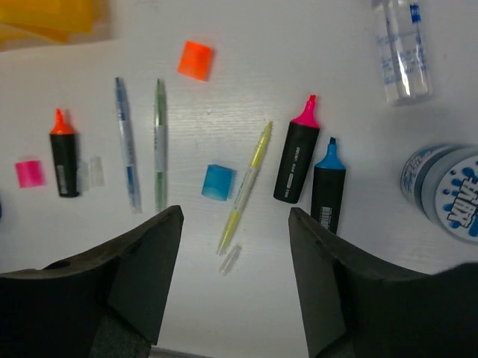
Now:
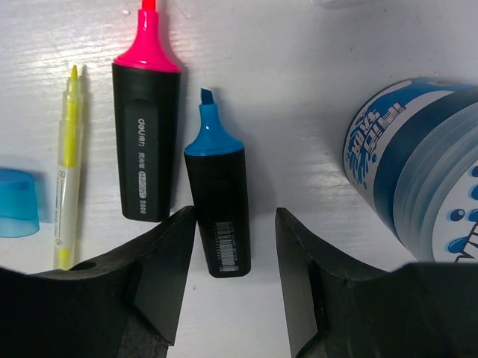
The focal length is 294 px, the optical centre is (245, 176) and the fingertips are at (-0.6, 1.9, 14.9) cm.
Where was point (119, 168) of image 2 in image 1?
[279, 171]
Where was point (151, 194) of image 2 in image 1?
[293, 186]
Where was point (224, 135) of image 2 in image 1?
[337, 161]
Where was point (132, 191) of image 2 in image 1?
[283, 183]
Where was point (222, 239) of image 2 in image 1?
[323, 217]
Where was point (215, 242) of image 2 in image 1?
[319, 218]
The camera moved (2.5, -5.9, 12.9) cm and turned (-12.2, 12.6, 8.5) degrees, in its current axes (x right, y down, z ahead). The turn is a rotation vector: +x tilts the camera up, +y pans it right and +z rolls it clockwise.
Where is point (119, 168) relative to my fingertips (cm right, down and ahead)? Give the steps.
Same point in image 1: (279, 171)
Lens distortion: small
Corrected for the turn = (279, 171) rotated by (12.2, -12.6, -8.5) degrees = (208, 107)
Disparity in x = 208 - 119 = 89 px
Pixels from centre = 208 - 245 = -37 px
Depth = (focal length × move right - pixels from centre × move ahead) / disparity = (294 × 2.5 - (-37) × 12.9) / 89 = (735 - (-477.3)) / 89 = 1212.3 / 89 = 13.6 cm
Right of the camera = (x - centre x) × depth / focal length = (119 - 245) × 13.6 / 294 = -5.8 cm
Down from the camera = (y - centre y) × depth / focal length = (168 - 176) × 13.6 / 294 = -0.4 cm
Offset = (right, down, depth) - fingertips = (-5.8, -0.4, 13.6) - (-0.6, 1.9, 14.9) = (-5.2, -2.3, -1.3) cm
Between the fingers? no
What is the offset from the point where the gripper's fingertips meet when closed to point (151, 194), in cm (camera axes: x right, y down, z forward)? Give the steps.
Same point in image 1: (293, 186)
Lens distortion: small
Corrected for the turn = (293, 186) rotated by (12.2, -12.6, -8.5) degrees = (224, 121)
Disparity in x = 224 - 151 = 73 px
Pixels from centre = 224 - 245 = -21 px
Depth = (focal length × move right - pixels from centre × move ahead) / disparity = (294 × 2.5 - (-21) × 12.9) / 73 = (735 - (-270.9)) / 73 = 1005.9 / 73 = 13.8 cm
Right of the camera = (x - centre x) × depth / focal length = (151 - 245) × 13.8 / 294 = -4.4 cm
Down from the camera = (y - centre y) × depth / focal length = (194 - 176) × 13.8 / 294 = 0.8 cm
Offset = (right, down, depth) - fingertips = (-4.4, 0.8, 13.8) - (-0.6, 1.9, 14.9) = (-3.8, -1.1, -1.1) cm
Between the fingers? maybe
